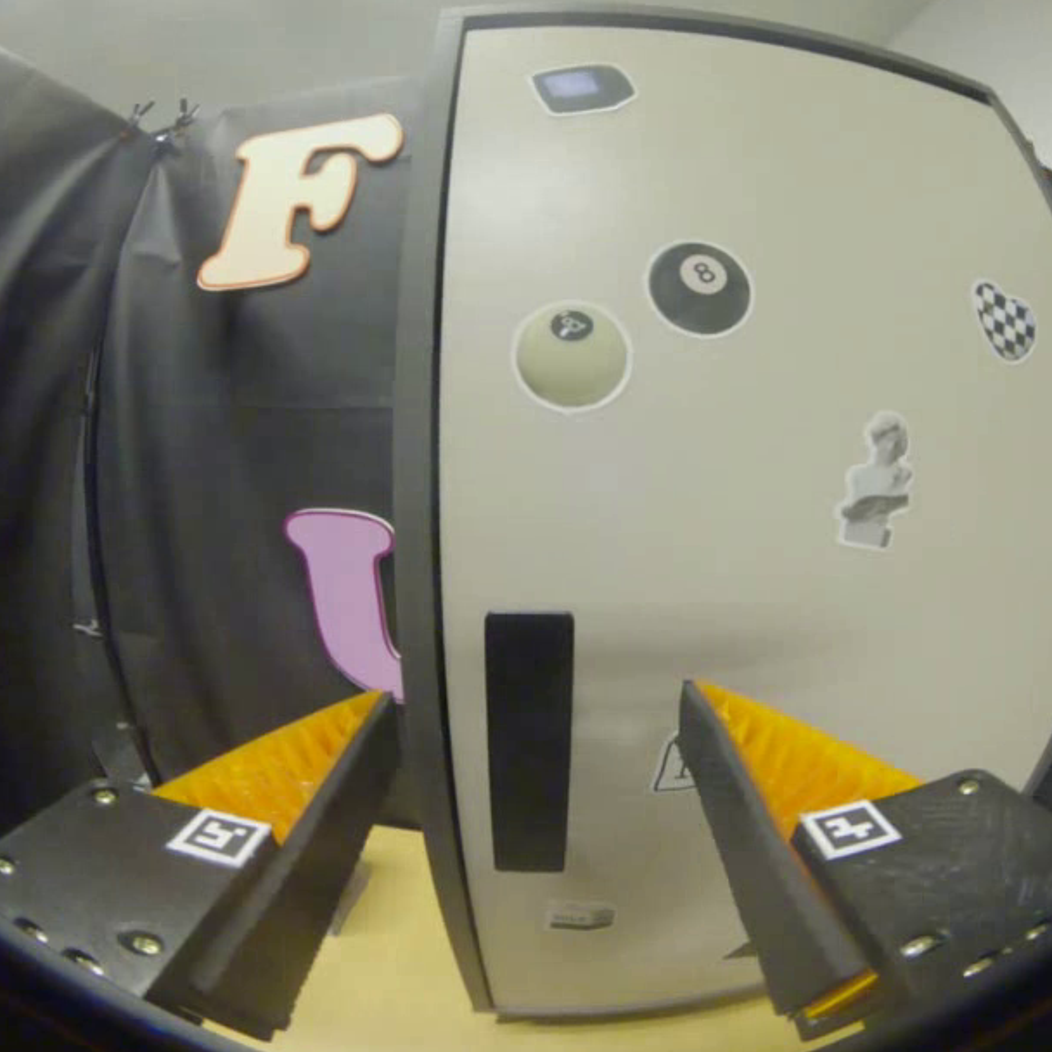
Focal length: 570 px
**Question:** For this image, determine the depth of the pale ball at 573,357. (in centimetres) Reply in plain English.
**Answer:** The estimated depth of the pale ball at 573,357 from the camera is 20.9 centimetres.

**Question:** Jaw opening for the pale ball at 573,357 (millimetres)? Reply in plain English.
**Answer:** The pale ball at 573,357 measures 42 millimetres across.

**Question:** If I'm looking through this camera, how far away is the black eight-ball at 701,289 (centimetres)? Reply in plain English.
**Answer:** The black eight-ball at 701,289 appears at a camera distance of 21.2 centimetres.

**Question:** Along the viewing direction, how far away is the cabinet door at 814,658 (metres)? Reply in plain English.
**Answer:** The depth of the cabinet door at 814,658 is 0.203 metres.

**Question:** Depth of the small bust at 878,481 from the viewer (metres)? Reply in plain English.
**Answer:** In camera coordinates, the small bust at 878,481 has a depth of 0.208 metres.

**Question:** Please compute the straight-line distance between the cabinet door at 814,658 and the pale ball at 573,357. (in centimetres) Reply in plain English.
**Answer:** The segment joining the cabinet door at 814,658 and the pale ball at 573,357 has a length of 17.0 centimetres.

